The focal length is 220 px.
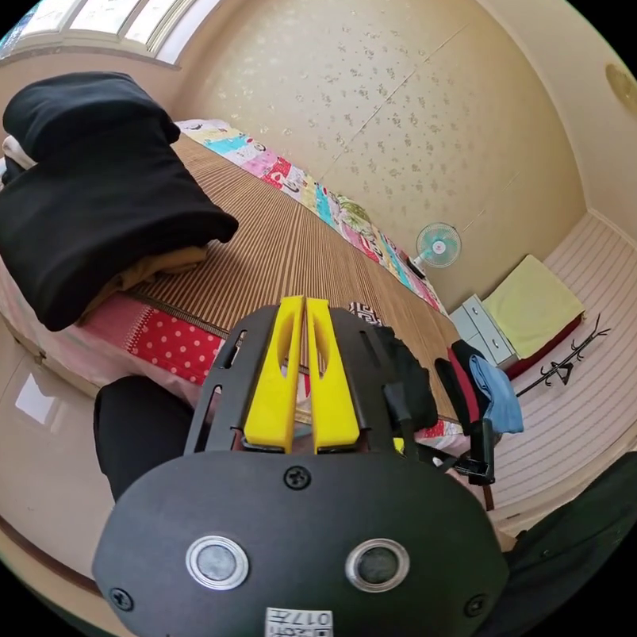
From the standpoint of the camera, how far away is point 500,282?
238.0 centimetres

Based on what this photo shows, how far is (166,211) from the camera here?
0.265 meters

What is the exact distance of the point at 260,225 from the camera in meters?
0.672

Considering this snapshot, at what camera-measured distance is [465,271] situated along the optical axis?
2305 millimetres

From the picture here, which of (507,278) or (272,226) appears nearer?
(272,226)

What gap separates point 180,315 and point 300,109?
195.2 cm

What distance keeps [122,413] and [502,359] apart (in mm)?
2800

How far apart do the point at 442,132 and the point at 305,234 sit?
5.835ft

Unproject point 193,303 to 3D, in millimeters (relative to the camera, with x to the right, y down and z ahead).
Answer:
(-215, -24, 346)

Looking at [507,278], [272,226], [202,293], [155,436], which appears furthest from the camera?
[507,278]

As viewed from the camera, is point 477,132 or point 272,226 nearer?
point 272,226

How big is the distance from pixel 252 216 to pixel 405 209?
1729 millimetres

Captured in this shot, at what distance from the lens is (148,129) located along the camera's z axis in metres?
0.259

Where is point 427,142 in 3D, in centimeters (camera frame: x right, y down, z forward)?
(98.1, -150.1, 143.2)

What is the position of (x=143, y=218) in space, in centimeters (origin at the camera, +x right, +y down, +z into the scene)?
(-24.6, -13.7, 23.4)

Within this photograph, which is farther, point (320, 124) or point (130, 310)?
point (320, 124)

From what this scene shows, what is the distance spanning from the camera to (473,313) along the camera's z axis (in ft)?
7.844

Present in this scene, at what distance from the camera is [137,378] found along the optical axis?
0.920ft

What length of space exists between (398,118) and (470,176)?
88.6 cm

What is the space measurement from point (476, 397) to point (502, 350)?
1.759 m

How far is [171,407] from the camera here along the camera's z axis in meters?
0.292

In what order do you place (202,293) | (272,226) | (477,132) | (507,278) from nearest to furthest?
(202,293) → (272,226) → (477,132) → (507,278)

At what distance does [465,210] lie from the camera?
1.822m
